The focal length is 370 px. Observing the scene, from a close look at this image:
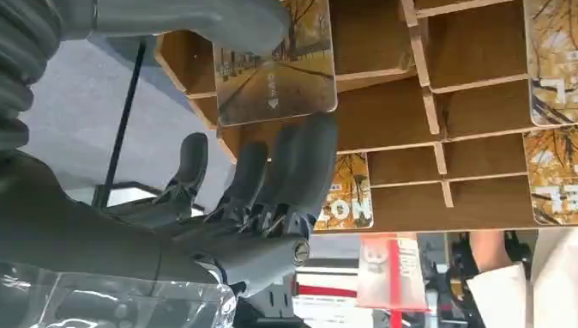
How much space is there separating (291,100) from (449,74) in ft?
0.206

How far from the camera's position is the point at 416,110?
17.0cm

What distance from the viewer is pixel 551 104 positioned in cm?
12.8

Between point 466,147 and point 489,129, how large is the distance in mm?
23

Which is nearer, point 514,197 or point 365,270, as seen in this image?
point 514,197

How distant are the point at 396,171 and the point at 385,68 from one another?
65mm

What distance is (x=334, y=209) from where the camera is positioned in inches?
7.71

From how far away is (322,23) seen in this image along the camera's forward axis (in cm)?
14.7

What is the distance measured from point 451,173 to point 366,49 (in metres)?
0.074

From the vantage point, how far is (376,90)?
18.2cm

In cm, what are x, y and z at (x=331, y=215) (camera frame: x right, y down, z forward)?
(2.2, 2.7, 19.6)

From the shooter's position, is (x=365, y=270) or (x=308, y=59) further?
(x=365, y=270)

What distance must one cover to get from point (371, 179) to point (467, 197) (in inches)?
1.99

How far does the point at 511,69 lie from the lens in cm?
13.7

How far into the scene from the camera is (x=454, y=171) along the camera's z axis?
17.6cm

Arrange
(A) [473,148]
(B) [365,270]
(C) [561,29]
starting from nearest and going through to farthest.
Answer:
(C) [561,29] → (A) [473,148] → (B) [365,270]

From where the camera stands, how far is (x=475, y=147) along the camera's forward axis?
0.176m

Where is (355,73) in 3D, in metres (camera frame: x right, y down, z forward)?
(0.026, -0.035, 0.144)

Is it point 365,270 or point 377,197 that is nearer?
point 377,197

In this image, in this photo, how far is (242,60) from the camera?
160 millimetres

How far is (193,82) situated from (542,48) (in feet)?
0.461

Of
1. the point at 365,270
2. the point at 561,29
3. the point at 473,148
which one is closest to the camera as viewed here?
the point at 561,29

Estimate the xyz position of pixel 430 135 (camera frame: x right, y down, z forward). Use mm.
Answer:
(61, -13, 163)
